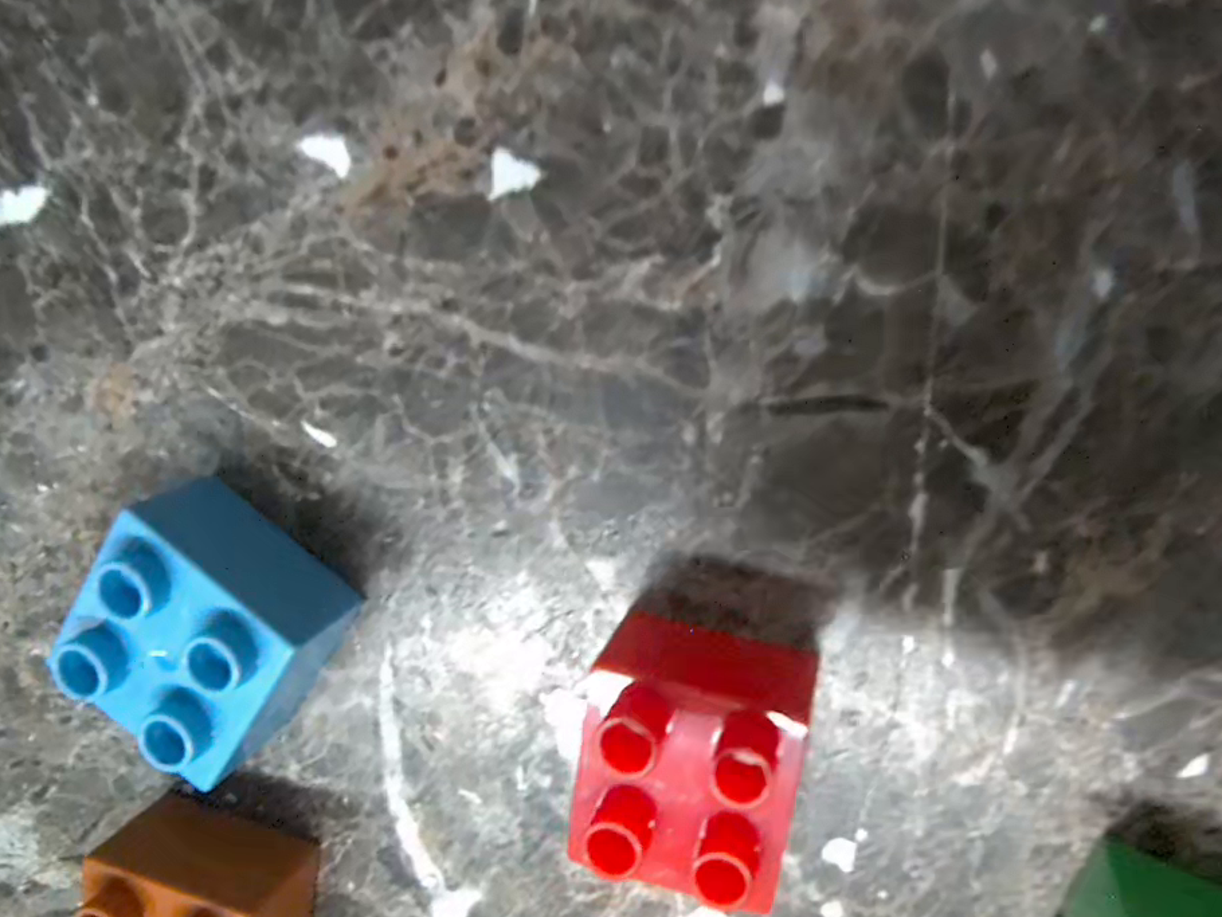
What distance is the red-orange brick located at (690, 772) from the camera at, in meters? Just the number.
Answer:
0.129
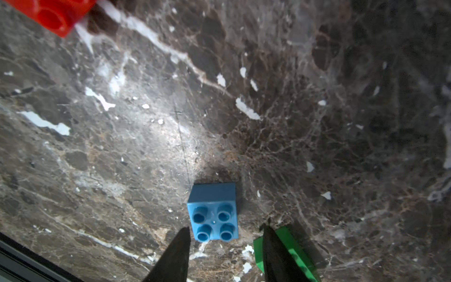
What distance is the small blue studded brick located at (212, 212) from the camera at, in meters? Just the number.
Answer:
0.104
